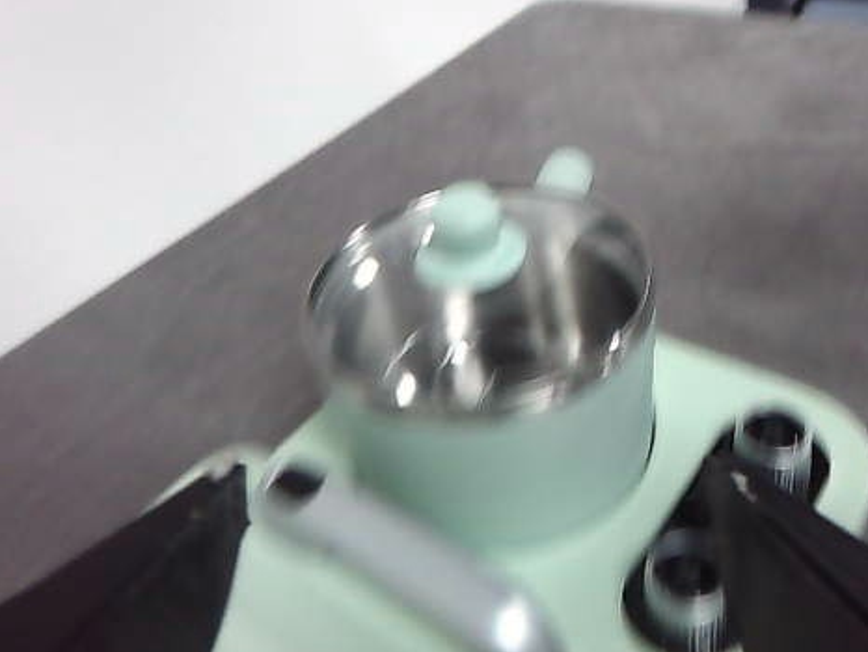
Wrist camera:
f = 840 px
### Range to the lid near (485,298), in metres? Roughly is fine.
The camera is 0.38 m from the lid near (485,298).

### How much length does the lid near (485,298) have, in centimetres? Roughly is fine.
15 cm.

